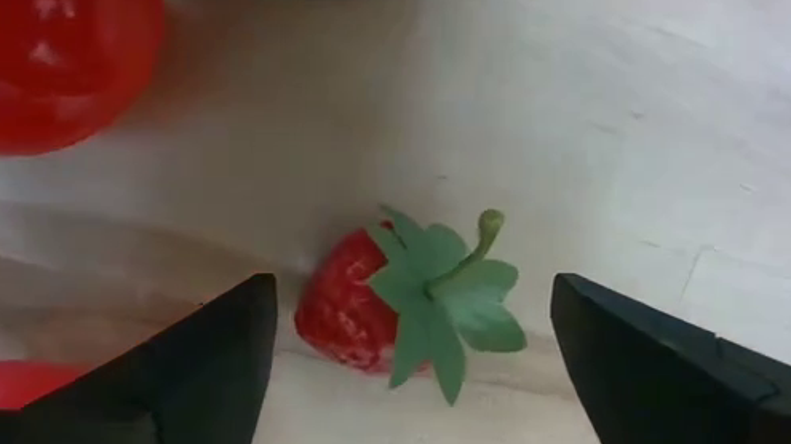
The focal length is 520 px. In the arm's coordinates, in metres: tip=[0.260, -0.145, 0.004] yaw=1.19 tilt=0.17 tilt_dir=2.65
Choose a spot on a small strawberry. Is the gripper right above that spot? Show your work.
Small strawberry: pixel (390, 305)
Spot straight below the gripper: (430, 296)
Offset right in the image ≈ -0.009 m
Offset up in the image ≈ -0.001 m
Image right, in the arm's axes = (cos(yaw), sin(yaw)) = (cos(1.19), sin(1.19)) = (0.372, 0.928)
Image up, in the arm's axes = (-sin(yaw), cos(yaw)) = (-0.928, 0.372)
Move = offset right × image right + offset up × image up = -0.009 × (0.372, 0.928) + (-0.001) × (-0.928, 0.372) = (-0.002, -0.009) m
Target = tip + move = (0.260, -0.145) + (-0.002, -0.009) = (0.258, -0.154) m
Distance to move = √((-0.002)² + (-0.009)²) = 0.009 m
Lined up (within 0.02 m)? 0.009 < 0.02, so yes
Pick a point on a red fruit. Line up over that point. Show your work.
Red fruit: pixel (7, 24)
Spot straight below the gripper: (430, 296)
Offset right in the image ≈ -0.063 m
Offset up in the image ≈ 0.049 m
Image right, in the arm's axes = (cos(yaw), sin(yaw)) = (cos(1.19), sin(1.19)) = (0.372, 0.928)
Image up, in the arm's axes = (-sin(yaw), cos(yaw)) = (-0.928, 0.372)
Move = offset right × image right + offset up × image up = -0.063 × (0.372, 0.928) + 0.049 × (-0.928, 0.372) = (-0.069, -0.040) m
Target = tip + move = (0.260, -0.145) + (-0.069, -0.040) = (0.191, -0.185) m
Distance to move = √((-0.069)² + (-0.040)²) = 0.080 m
Lined up before moving (within 0.02 m)? 0.080 ≥ 0.02, so no
